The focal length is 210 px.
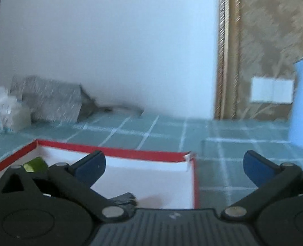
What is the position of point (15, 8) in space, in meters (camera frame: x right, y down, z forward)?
(-0.795, -0.605, 0.864)

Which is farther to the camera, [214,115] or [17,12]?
[17,12]

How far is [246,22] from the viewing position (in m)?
0.622

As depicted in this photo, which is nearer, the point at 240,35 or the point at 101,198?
the point at 101,198

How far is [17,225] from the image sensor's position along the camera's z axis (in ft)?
0.155

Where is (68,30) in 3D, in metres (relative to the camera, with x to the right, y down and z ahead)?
(-0.392, -0.410, 0.841)

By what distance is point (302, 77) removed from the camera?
0.417 meters

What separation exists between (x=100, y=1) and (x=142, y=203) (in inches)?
32.90

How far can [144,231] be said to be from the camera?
52 mm

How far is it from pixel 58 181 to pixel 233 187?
29.7cm

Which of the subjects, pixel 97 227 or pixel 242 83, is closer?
pixel 97 227

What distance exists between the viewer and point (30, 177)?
0.076m

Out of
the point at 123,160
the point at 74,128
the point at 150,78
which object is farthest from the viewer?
the point at 150,78

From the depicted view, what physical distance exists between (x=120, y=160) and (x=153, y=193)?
0.333 feet

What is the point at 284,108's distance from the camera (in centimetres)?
67.5

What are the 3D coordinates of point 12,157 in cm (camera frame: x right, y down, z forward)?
(-25.5, 7.0, 31.9)

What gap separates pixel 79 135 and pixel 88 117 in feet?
0.527

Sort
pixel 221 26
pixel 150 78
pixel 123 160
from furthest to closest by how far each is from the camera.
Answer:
pixel 150 78
pixel 221 26
pixel 123 160

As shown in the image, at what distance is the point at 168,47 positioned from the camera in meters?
0.784

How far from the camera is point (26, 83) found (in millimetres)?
596

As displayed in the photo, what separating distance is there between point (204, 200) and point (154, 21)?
71.0 cm

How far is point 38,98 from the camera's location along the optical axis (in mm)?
595

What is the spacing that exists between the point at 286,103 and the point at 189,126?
0.405 metres
